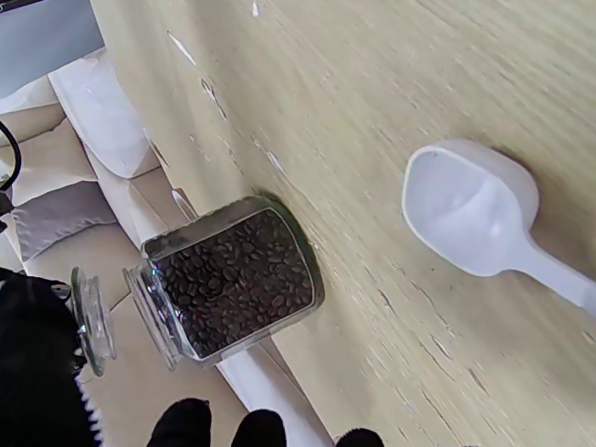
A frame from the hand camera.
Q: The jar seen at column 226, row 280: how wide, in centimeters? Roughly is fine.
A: 14 centimeters
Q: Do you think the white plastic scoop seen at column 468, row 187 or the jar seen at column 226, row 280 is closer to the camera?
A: the white plastic scoop
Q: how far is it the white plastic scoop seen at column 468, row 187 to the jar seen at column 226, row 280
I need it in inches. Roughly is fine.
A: 9 inches
